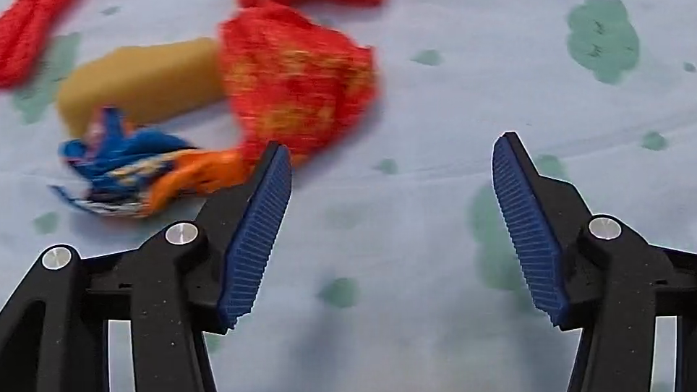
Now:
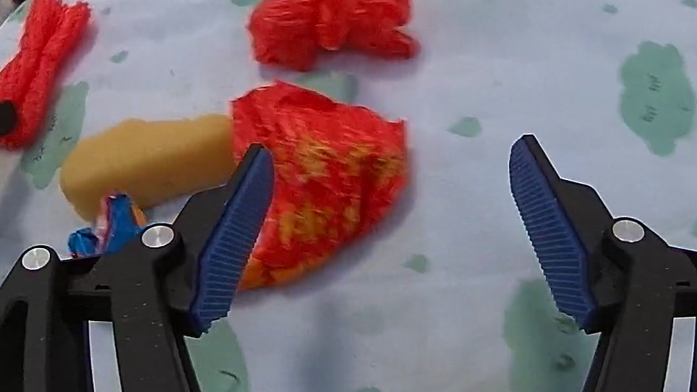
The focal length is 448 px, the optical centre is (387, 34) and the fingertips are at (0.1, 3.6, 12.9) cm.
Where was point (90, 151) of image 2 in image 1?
[84, 75]
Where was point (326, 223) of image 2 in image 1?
[303, 120]
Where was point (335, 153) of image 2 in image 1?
[312, 57]
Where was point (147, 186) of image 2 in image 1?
[139, 104]
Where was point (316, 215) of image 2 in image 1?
[294, 111]
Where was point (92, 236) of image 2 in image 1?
[85, 144]
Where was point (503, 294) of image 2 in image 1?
[467, 194]
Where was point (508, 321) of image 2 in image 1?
[473, 218]
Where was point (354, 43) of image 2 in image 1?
out of view
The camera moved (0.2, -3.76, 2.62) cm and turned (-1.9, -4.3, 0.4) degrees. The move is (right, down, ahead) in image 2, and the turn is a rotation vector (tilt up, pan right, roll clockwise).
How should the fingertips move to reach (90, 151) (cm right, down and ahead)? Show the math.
Same point in image 1: (84, 75)
Lens distortion: too large to triangulate
Depth: about 15.9 cm
Right of the camera: about -13.0 cm
Down from the camera: about 5.1 cm
From the fingertips = (right, down, depth) - fingertips = (-13.0, 5.1, 15.9) - (0.1, 3.6, 12.9) = (-13.1, 1.5, 3.0) cm
Would the fingertips close on that exact spot? no
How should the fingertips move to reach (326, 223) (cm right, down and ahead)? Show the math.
Same point in image 1: (303, 120)
Lens distortion: too large to triangulate
Depth: about 14.5 cm
Right of the camera: about -2.1 cm
Down from the camera: about 6.6 cm
From the fingertips = (right, down, depth) - fingertips = (-2.1, 6.6, 14.5) - (0.1, 3.6, 12.9) = (-2.2, 3.0, 1.6) cm
Would the fingertips close on that exact spot? no
